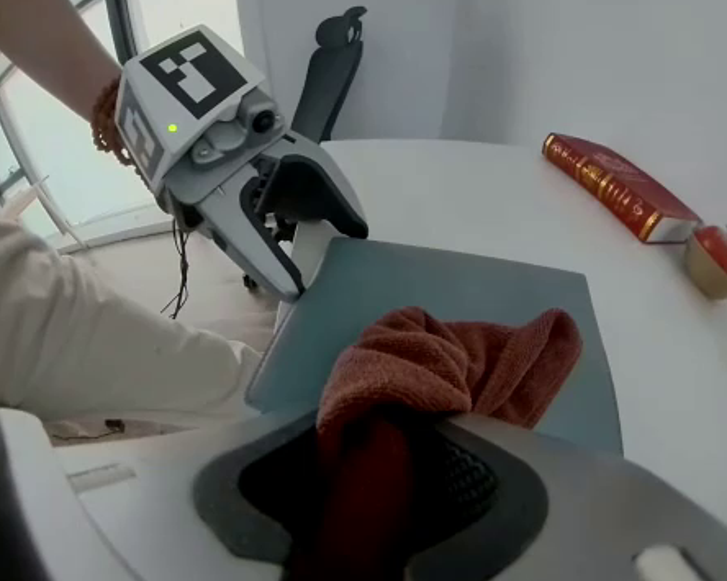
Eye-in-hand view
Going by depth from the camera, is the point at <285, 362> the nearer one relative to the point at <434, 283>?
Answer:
yes
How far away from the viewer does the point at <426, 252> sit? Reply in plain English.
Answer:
It's 7.6 inches away.
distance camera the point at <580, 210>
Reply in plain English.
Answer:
The camera is 10.3 inches from the point at <580, 210>.
